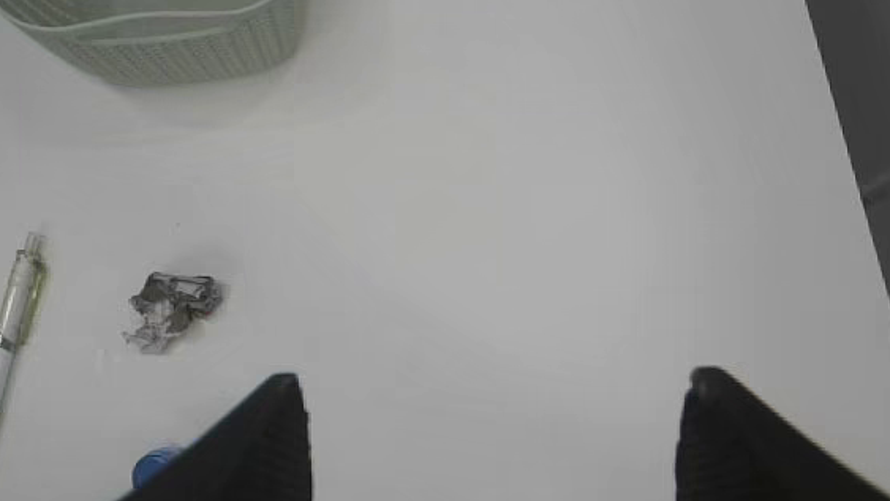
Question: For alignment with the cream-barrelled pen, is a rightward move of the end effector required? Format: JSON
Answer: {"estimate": false}

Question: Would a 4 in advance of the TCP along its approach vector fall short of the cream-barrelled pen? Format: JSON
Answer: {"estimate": true}

